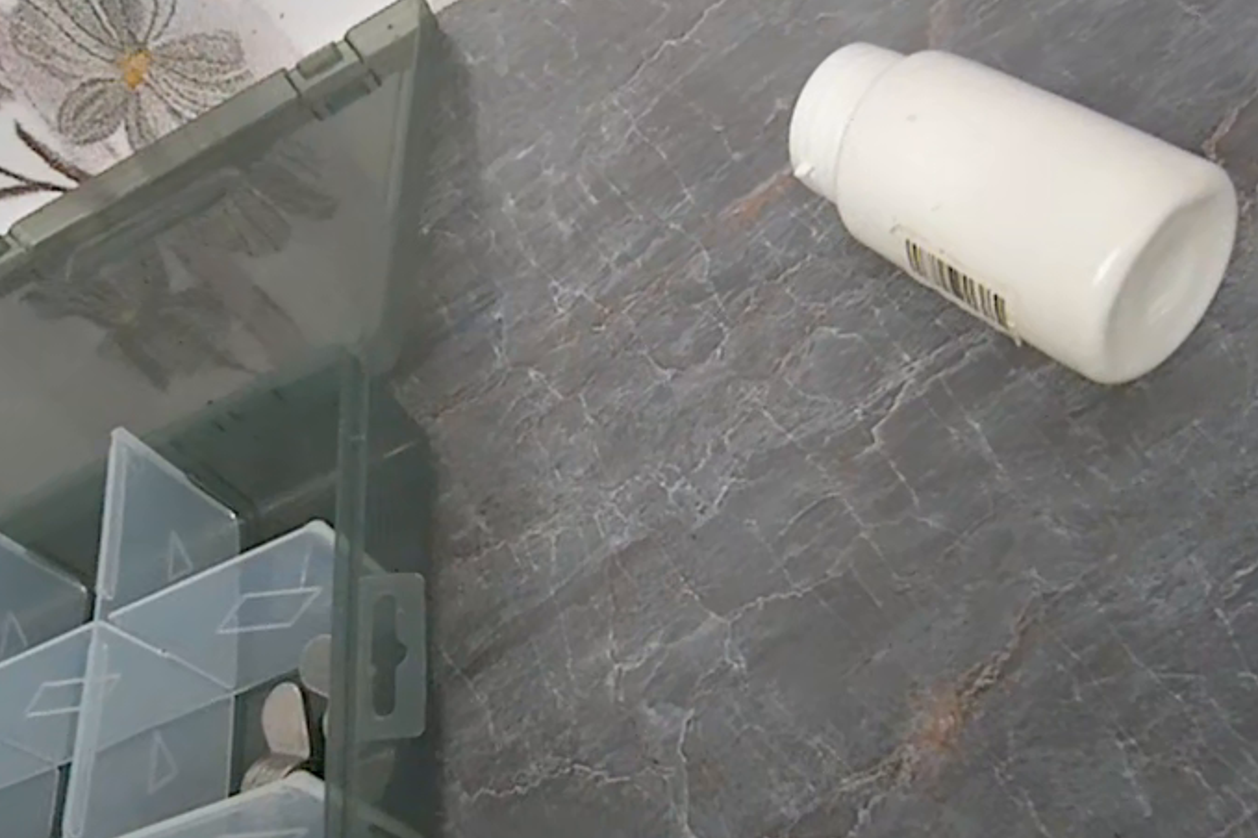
Guess the length of the white bottle. Use cm. Leave out the unit.
Answer:
11.0
Depth of the white bottle from the viewer (cm)? Leave out the unit.
Answer:
27.9
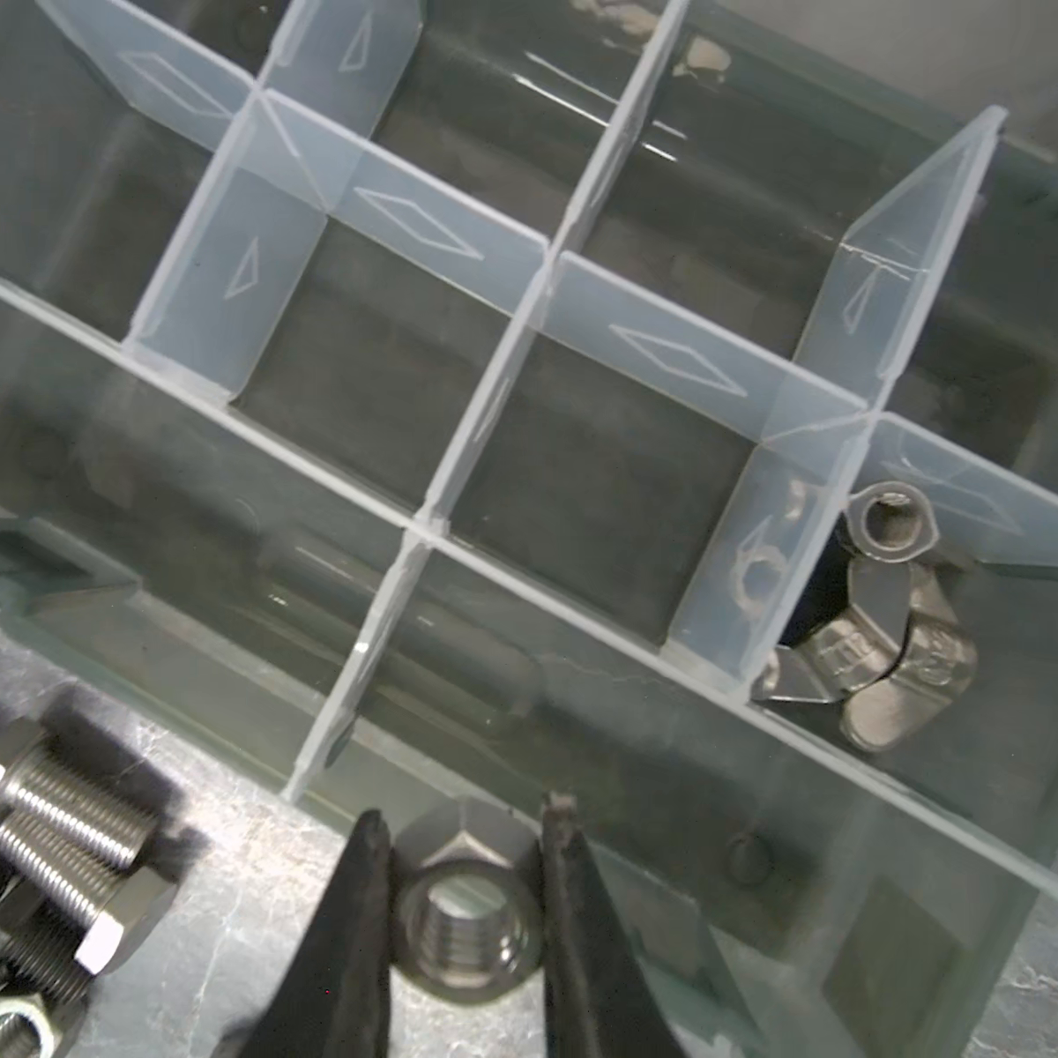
Depth of the silver nut seen at (464, 857) from the viewer (cm)? Leave out the unit.
Answer:
8.7
